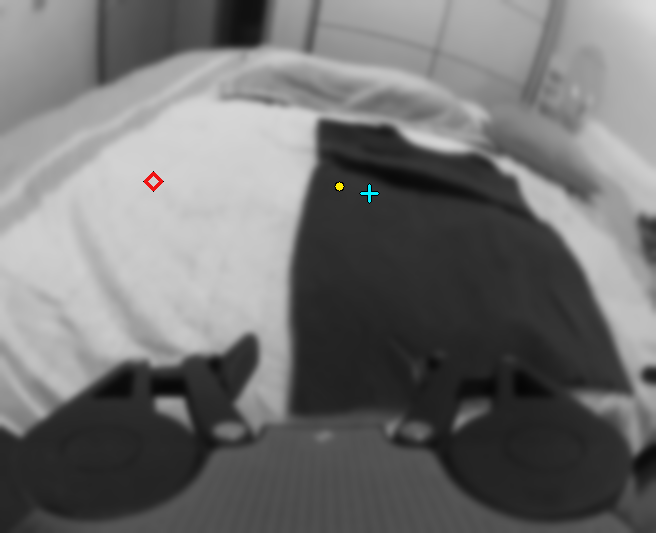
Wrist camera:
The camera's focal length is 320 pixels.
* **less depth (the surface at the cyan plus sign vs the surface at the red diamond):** the surface at the red diamond
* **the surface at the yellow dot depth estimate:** 16.0 inches
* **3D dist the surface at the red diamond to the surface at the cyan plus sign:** 11.2 inches
